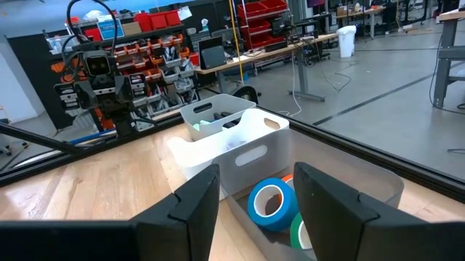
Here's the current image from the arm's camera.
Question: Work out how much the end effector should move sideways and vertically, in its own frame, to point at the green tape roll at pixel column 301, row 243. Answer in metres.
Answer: Move the gripper 0.058 m to the right and 0.132 m down.

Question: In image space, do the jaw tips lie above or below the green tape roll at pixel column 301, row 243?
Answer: In the photo, the jaw tips are above the green tape roll at pixel column 301, row 243.

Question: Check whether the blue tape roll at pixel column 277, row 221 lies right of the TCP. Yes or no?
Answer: Yes

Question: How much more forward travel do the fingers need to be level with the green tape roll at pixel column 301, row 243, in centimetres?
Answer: Roughly 8.4 cm ahead of the tips.

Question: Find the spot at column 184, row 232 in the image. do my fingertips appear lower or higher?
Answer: In the image, the fingertips appear higher than the spot at column 184, row 232.

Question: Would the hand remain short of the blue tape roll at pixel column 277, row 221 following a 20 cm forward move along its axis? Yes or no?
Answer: No

